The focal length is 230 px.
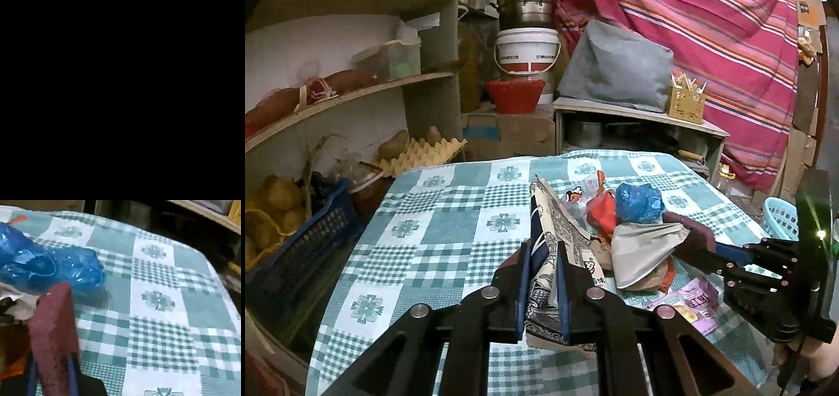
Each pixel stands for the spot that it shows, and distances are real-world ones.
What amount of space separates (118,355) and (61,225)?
0.287 m

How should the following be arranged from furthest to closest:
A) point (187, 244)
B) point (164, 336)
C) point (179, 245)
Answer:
point (187, 244)
point (179, 245)
point (164, 336)

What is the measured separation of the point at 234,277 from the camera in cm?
79.1

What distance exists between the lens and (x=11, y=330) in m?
0.139

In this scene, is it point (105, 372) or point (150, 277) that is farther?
point (150, 277)

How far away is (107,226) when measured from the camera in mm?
432

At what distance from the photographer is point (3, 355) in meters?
0.138

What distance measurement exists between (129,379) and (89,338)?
5.6cm

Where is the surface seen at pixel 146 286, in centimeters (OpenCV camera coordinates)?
(3.6, -1.5, 32.0)

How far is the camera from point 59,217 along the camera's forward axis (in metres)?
0.409

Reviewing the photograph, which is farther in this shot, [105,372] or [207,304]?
[207,304]

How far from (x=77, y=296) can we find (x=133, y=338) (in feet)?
0.265

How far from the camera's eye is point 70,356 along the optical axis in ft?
0.376

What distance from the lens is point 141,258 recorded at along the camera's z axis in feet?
1.277

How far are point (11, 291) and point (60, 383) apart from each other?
0.058 metres

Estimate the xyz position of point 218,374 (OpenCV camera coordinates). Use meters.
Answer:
(0.110, 0.078, 0.225)

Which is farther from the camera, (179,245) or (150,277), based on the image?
(179,245)

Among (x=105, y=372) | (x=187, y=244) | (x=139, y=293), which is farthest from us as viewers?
(x=187, y=244)

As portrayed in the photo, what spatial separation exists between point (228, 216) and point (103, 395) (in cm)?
79.9

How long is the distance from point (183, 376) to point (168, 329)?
64mm

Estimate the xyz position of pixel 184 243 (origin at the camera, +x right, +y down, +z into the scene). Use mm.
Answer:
(268, -216, 901)

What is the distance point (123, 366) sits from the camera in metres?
0.202

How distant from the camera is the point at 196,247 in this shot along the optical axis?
2.832 feet
